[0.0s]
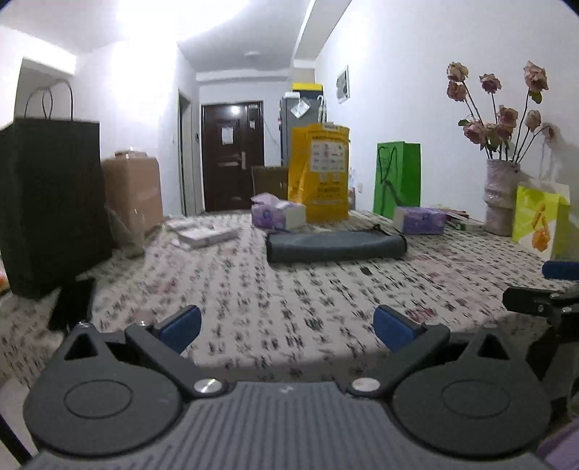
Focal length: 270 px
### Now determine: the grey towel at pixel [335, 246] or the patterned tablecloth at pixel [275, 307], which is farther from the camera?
The grey towel is farther.

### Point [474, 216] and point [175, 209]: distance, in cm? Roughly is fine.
It comes to 341 cm.

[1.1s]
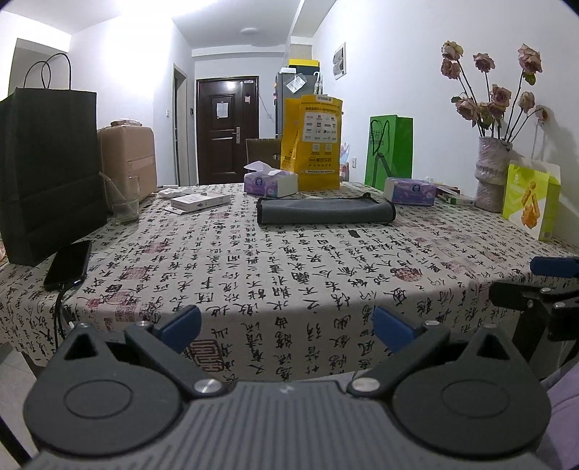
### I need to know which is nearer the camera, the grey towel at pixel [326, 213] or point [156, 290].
I'd say point [156, 290].

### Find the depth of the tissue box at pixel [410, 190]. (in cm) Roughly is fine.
The tissue box at pixel [410, 190] sits about 69 cm away.

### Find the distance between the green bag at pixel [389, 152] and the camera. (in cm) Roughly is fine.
Depth: 83 cm.

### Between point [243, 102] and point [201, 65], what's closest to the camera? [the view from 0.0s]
That's point [201, 65].

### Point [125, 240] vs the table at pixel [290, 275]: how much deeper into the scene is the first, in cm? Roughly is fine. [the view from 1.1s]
10 cm farther.

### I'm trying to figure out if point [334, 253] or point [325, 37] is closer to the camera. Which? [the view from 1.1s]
Pretty sure it's point [334, 253].

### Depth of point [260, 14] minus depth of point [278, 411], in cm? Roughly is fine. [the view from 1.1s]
Point [260, 14] sits 263 cm further back.

